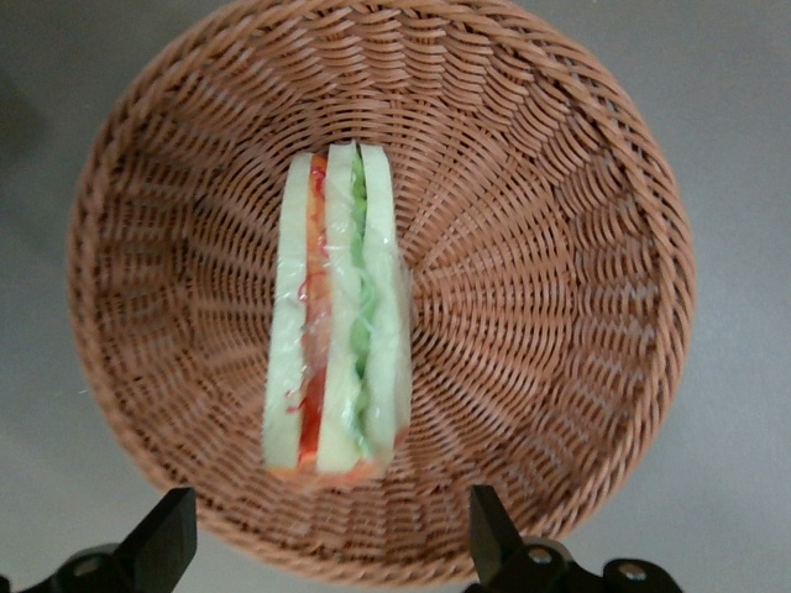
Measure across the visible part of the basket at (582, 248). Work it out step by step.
Physical span: about 29.0 cm
Edge pixels: (69, 293), (693, 293)
Apparent span = 693 - 69 = 624 px
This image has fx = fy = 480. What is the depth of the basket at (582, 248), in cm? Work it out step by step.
Distance = focal length * physical span / apparent span = 480 * 29.0 / 624 = 22.3 cm
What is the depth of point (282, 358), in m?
0.172
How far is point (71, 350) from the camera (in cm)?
30.2
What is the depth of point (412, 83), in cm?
23.5
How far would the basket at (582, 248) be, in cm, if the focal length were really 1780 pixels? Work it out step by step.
Distance = focal length * physical span / apparent span = 1780 * 29.0 / 624 = 82.7 cm
